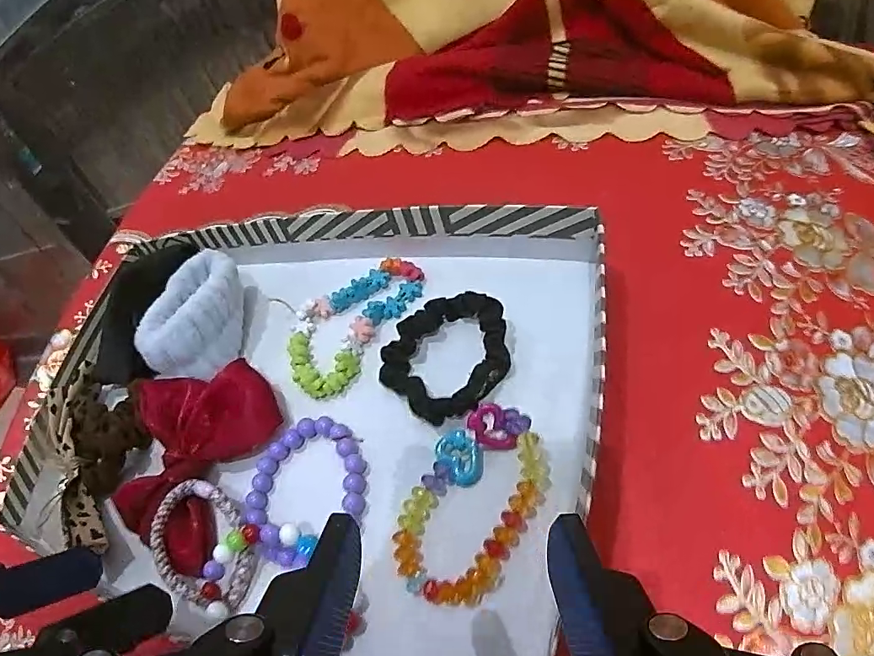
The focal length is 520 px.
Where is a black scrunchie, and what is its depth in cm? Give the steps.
Pixel: (442, 310)
Edges: (406, 399), (497, 300)
Size in the image = sqrt((497 - 406)^2 + (399 - 300)^2) = 134 px
Real size: about 6.2 cm
Depth = focal length * real size / size in the image = 520 * 6.2 / 134 = 24.1 cm
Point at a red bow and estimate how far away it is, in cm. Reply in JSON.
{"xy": [222, 416], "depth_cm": 24.0}
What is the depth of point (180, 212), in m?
0.406
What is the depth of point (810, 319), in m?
0.215
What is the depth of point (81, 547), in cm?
17.0
